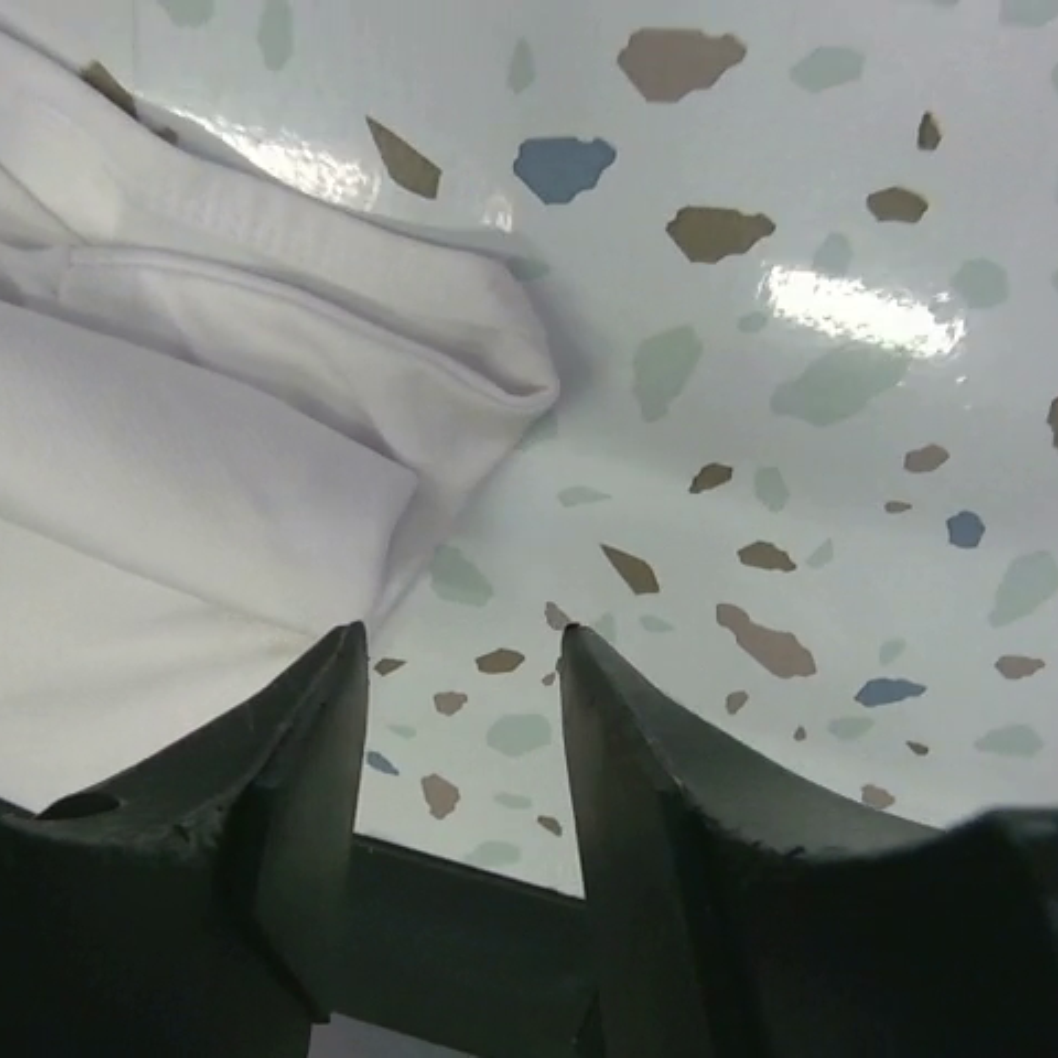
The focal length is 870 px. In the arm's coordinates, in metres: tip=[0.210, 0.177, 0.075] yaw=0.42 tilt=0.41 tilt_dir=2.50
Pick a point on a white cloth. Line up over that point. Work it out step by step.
White cloth: pixel (115, 417)
Spot straight below the gripper: (522, 485)
Error right in the picture ≈ -0.075 m
Error up in the picture ≈ 0.027 m
Picture right, in the arm's axes = (cos(yaw), sin(yaw)) = (cos(0.42), sin(0.42)) = (0.913, 0.408)
Picture up, in the arm's axes = (-sin(yaw), cos(yaw)) = (-0.408, 0.913)
Move = error right × picture right + error up × picture up = -0.075 × (0.913, 0.408) + 0.027 × (-0.408, 0.913) = (-0.079, -0.006) m
Target = tip + move = (0.210, 0.177) + (-0.079, -0.006) = (0.131, 0.171) m
Length of the move = √((-0.079)² + (-0.006)²) = 0.079 m
Lined up before moving (within 0.02 m)? 0.079 ≥ 0.02, so no
